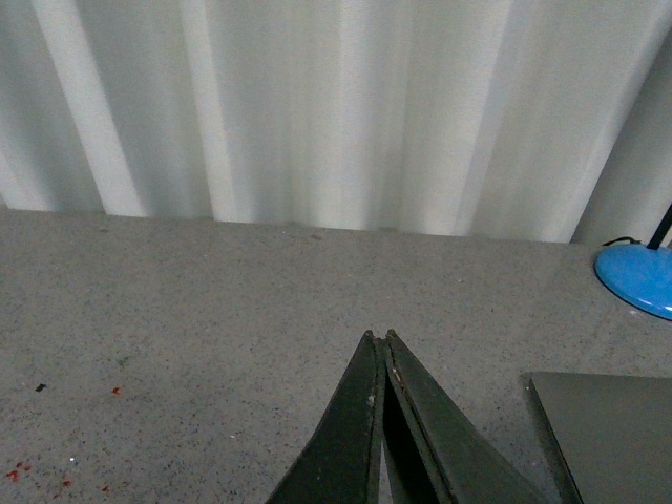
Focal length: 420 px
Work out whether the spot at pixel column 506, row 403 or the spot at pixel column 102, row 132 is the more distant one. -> The farther one is the spot at pixel column 102, row 132.
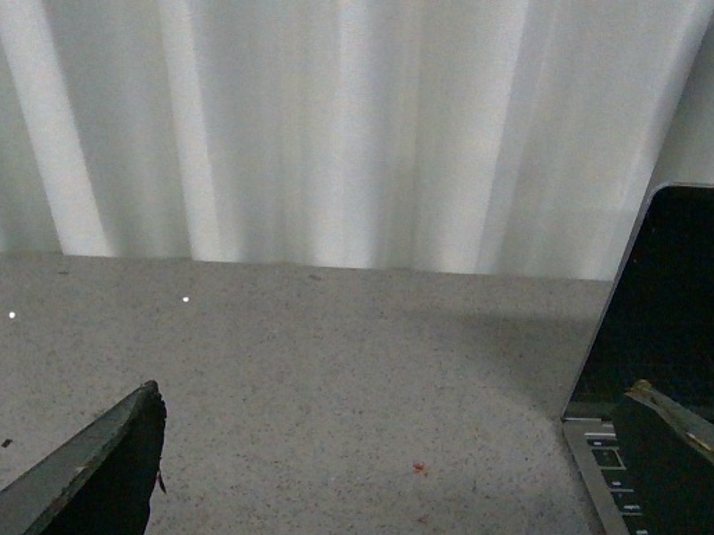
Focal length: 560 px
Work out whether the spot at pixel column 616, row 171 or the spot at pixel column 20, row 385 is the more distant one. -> The farther one is the spot at pixel column 616, row 171.
